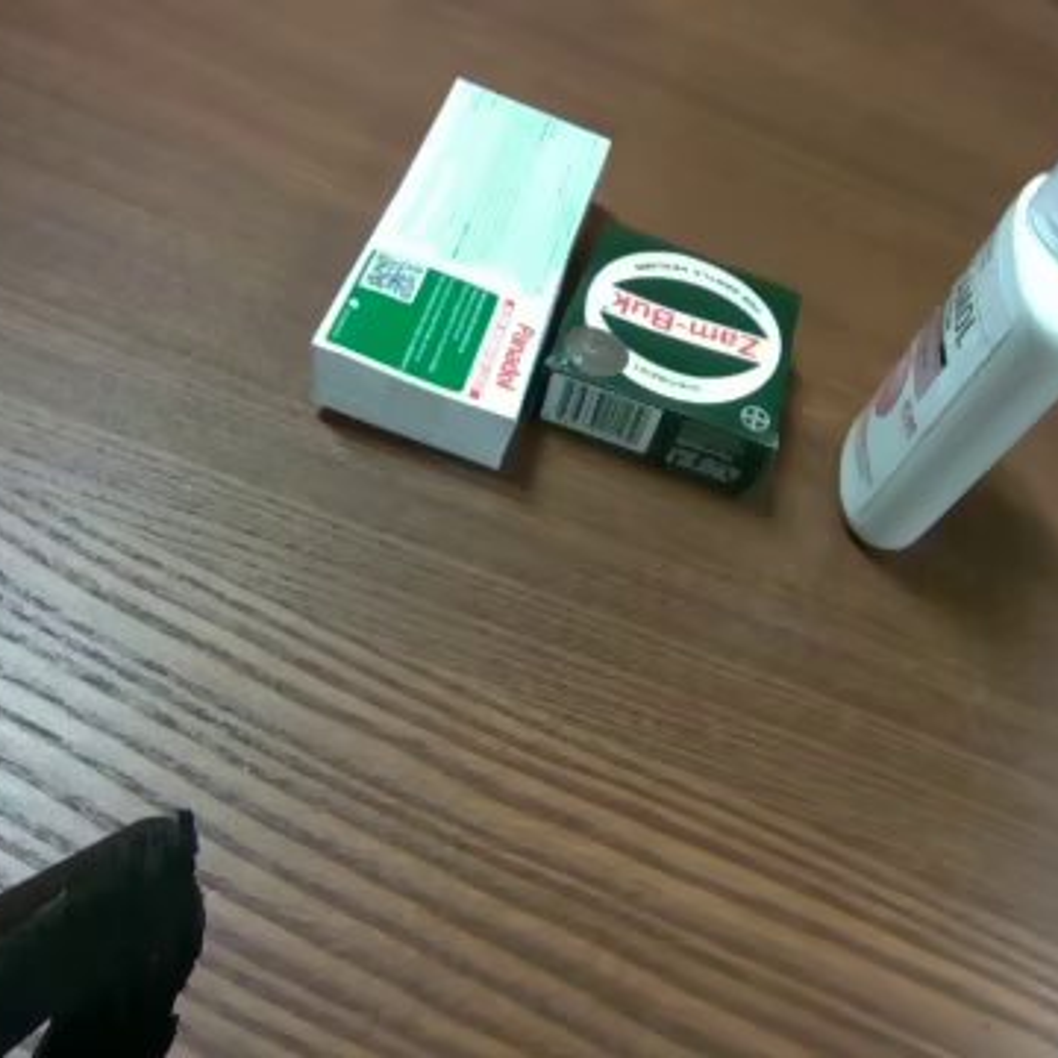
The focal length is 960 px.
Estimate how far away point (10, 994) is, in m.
0.069
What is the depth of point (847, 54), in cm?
42.2
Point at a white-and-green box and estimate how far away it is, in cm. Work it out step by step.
Position in the image: (436, 324)
Endpoints: (373, 236), (553, 302)
Size in pixels = sqrt((553 - 373)**2 + (302 - 236)**2) = 192 px
Real size ~ 4.9 cm
Distance = focal length * real size / size in pixels = 960 * 4.9 / 192 = 24.5 cm
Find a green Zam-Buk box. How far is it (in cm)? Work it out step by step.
Position in the image: (671, 354)
Endpoints: (564, 317), (786, 401)
Size in pixels = sqrt((786 - 564)**2 + (401 - 317)**2) = 237 px
Real size ~ 6.4 cm
Distance = focal length * real size / size in pixels = 960 * 6.4 / 237 = 25.9 cm
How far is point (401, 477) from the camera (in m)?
0.241
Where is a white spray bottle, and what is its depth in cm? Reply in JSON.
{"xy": [1044, 298], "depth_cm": 20.0}
